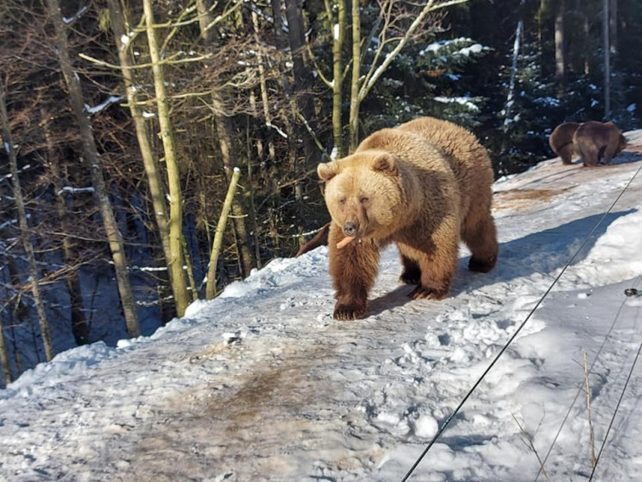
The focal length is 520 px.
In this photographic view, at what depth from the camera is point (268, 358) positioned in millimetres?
3582

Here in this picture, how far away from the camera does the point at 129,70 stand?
946 centimetres

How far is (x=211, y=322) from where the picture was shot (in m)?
4.66

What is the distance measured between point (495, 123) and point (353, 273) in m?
21.6

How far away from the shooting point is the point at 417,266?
4.98 meters

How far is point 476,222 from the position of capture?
5.10 metres

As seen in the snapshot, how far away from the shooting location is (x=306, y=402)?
9.27 feet

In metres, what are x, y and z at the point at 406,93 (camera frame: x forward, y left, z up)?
(17.77, -2.95, 5.05)

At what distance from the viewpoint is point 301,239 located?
51.6 feet

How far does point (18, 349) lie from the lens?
738 inches

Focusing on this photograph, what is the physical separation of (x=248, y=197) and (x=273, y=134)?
264 cm

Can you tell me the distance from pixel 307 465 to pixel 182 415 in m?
0.96

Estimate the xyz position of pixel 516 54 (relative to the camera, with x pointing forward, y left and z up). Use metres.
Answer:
(23.16, -8.74, 8.31)

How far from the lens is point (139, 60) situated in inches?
488

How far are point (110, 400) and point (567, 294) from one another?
10.8 feet

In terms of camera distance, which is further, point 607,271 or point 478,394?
point 607,271

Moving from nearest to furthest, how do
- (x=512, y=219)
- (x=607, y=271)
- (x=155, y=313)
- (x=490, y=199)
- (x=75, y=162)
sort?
1. (x=607, y=271)
2. (x=490, y=199)
3. (x=512, y=219)
4. (x=75, y=162)
5. (x=155, y=313)

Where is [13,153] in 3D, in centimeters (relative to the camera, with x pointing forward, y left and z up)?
(1102, 655, 186)

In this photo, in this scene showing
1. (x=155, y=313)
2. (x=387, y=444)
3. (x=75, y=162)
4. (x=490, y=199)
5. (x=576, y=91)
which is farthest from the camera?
(x=576, y=91)

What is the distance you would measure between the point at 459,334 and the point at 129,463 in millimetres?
2124

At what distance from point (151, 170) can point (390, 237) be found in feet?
24.0

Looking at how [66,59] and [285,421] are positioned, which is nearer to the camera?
[285,421]
